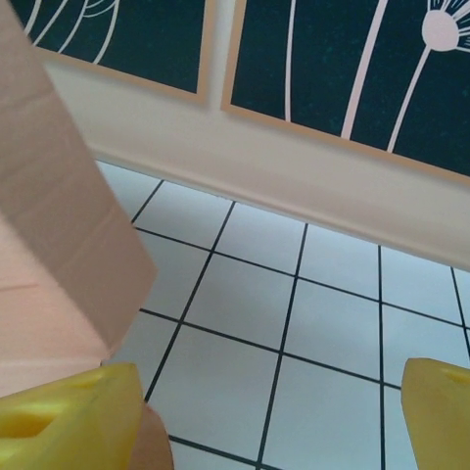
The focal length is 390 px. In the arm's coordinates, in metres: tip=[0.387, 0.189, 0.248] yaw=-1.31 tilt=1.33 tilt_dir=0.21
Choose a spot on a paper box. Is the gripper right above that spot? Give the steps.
Paper box: pixel (17, 196)
Spot straight below the gripper: below the picture
Error right in the picture ≈ -0.069 m
Error up in the picture ≈ 0.033 m
Picture right, in the arm's axes = (cos(yaw), sin(yaw)) = (cos(-1.31), sin(-1.31)) = (0.258, -0.966)
Picture up, in the arm's axes = (-sin(yaw), cos(yaw)) = (0.966, 0.258)
Move = error right * picture right + error up * picture up = -0.069 * (0.258, -0.966) + 0.033 * (0.966, 0.258) = (0.014, 0.075) m
New position = tip + move = (0.387, 0.189) + (0.014, 0.075) = (0.401, 0.264) m
Length of the move = sqrt(0.014^2 + 0.075^2) = 0.076 m
Lined up (within 0.02 m)? 0.076 >= 0.02, so no
